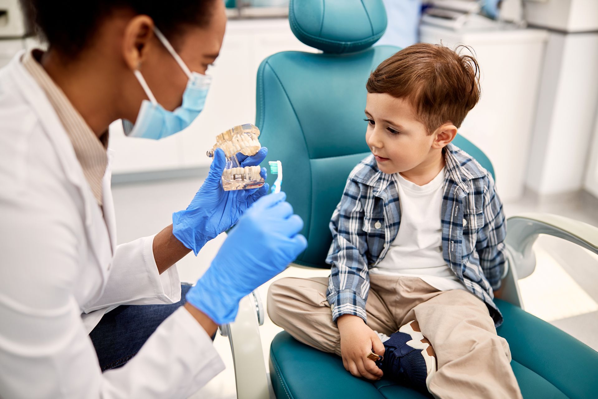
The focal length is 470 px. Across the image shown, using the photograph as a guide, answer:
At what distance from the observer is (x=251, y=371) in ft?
3.16

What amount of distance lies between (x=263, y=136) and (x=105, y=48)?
1.89 feet

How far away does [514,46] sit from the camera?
240 centimetres

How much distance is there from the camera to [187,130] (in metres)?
2.86

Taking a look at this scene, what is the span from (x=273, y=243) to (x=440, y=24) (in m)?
2.15

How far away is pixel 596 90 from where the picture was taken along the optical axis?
8.21ft

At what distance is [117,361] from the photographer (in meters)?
1.09

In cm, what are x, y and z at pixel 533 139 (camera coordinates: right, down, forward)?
(131, -34, 266)

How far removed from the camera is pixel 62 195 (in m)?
0.73

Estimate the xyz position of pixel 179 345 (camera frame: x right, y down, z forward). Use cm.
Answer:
(-20, 24, 78)

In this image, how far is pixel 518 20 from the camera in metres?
2.56

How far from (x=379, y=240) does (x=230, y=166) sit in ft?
1.39

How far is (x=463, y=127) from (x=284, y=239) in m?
1.88

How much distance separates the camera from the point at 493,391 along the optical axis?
882 mm

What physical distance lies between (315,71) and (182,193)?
177 centimetres

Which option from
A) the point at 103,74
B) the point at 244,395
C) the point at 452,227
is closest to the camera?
the point at 103,74

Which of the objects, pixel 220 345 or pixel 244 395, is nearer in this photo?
pixel 244 395

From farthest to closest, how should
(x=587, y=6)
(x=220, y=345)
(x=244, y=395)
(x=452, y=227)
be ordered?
(x=587, y=6)
(x=220, y=345)
(x=452, y=227)
(x=244, y=395)

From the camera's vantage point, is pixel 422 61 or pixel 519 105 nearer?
pixel 422 61

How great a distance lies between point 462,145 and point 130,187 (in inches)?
88.2

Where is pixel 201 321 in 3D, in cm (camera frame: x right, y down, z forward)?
(-17, 21, 81)

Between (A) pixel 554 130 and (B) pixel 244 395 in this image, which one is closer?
(B) pixel 244 395

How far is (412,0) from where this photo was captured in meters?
2.51
